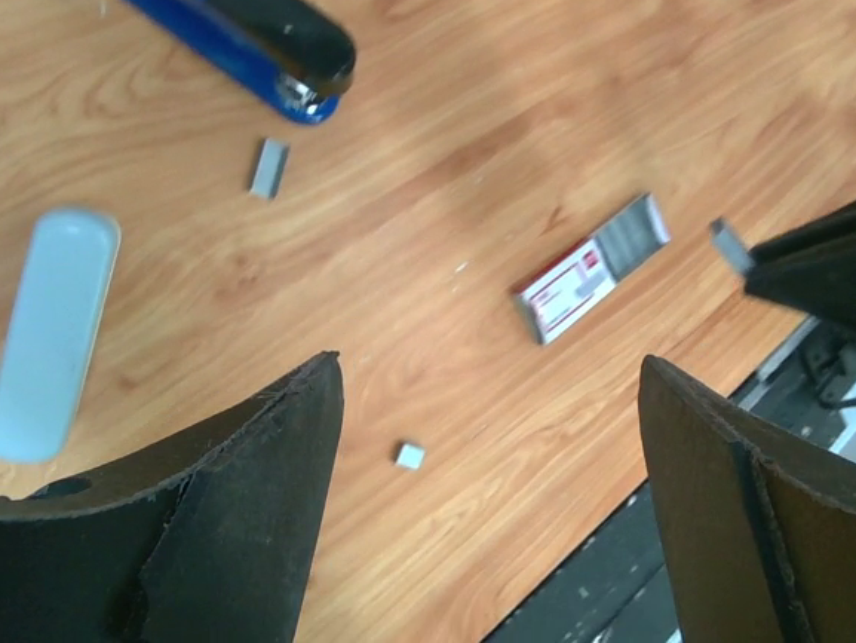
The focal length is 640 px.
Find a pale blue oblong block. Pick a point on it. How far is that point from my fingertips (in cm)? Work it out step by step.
Where the fingertips would meet: pixel (489, 368), depth ~ 14.9 cm
Pale blue oblong block: pixel (66, 275), depth ~ 24.5 cm
Forward = object depth - fingertip depth = 24.5 - 14.9 = 9.6 cm
Right of the fingertips ~ -16.4 cm
Down from the fingertips ~ -2.4 cm
Straight-line distance = sqrt(forward**2 + right**2 + down**2) = sqrt(9.6**2 + (-16.4)**2 + (-2.4)**2) = 19.2 cm
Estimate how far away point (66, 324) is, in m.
0.249
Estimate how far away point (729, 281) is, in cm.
50.6
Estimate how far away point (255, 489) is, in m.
0.093
